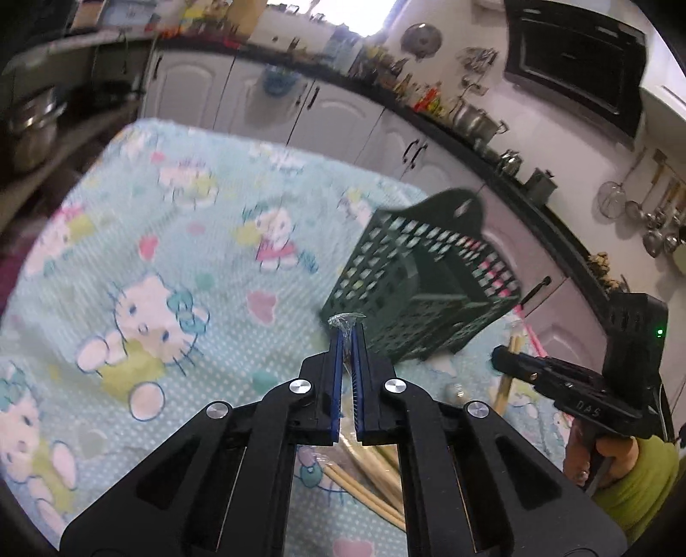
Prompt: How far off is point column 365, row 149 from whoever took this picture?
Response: 1.374m

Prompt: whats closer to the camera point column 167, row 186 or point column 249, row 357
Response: point column 249, row 357

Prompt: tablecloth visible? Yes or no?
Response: yes

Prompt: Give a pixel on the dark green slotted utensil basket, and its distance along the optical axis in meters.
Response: column 411, row 291, 0.150m

